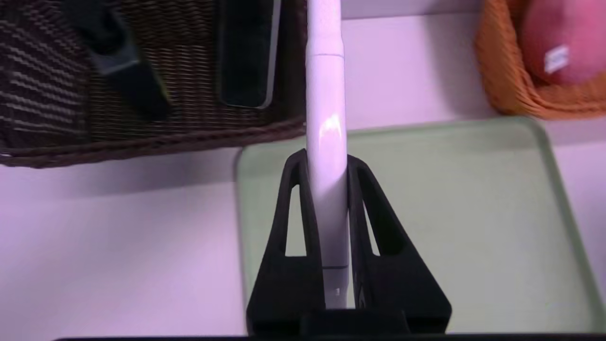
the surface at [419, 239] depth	34.9 cm
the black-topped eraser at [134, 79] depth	28.4 cm
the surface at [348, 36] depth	41.6 cm
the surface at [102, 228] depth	33.5 cm
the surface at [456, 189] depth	36.6 cm
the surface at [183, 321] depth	31.6 cm
